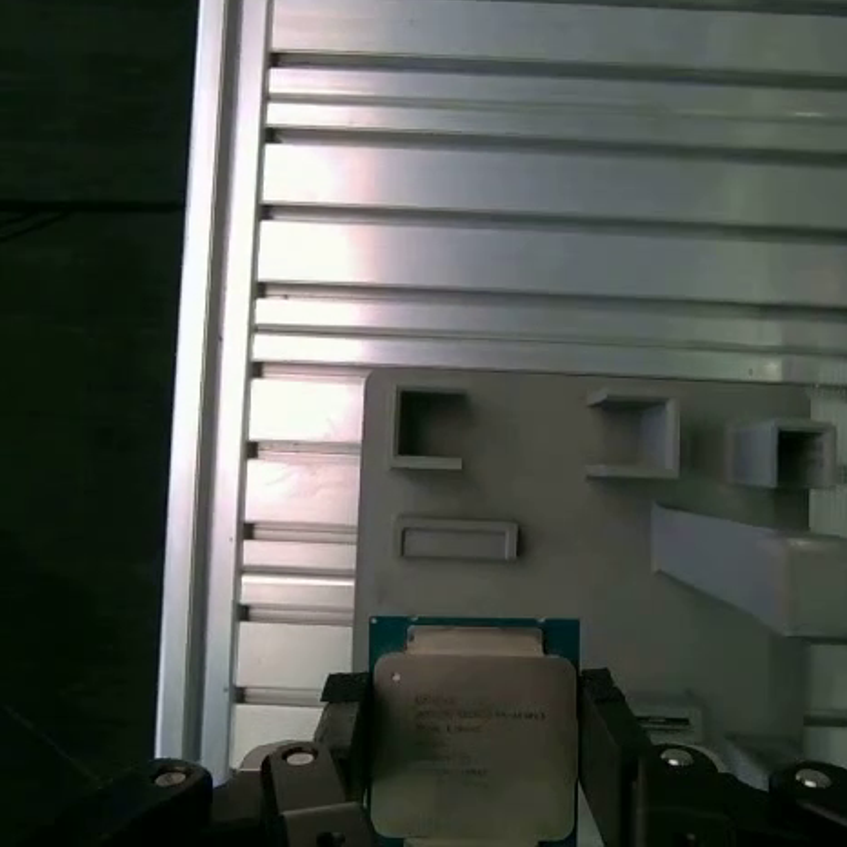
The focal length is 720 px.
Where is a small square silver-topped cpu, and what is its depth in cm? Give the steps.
Pixel: (475, 757)
Edge pixels: (375, 745), (577, 749)
Apparent span = sqrt((577 - 375)^2 + (749 - 745)^2) = 202 px
Actual span: about 4.2 cm
Depth = focal length * actual span / apparent span = 720 * 4.2 / 202 = 15.0 cm
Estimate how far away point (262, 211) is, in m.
0.366
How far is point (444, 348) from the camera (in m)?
0.360
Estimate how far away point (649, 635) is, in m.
0.345
